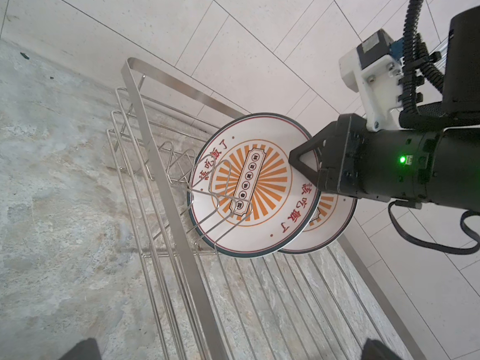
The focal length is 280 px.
How much more forward travel do the fingers need to be level with the plate @ (x=252, y=200)?
Options: 13.6 cm | 25.0 cm
Answer:
25.0 cm
How much more forward travel do the fingers need to be level with the dish rack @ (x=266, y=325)?
Options: 40.0 cm | 19.0 cm | 84.1 cm | 9.0 cm
Answer:
19.0 cm
Left of the end effector or right of it, where's the dish rack?
Options: right | left
Answer:
right
Relative to my gripper, is the plate @ (x=252, y=200) on the left or the right?
Options: left | right
Answer:
right
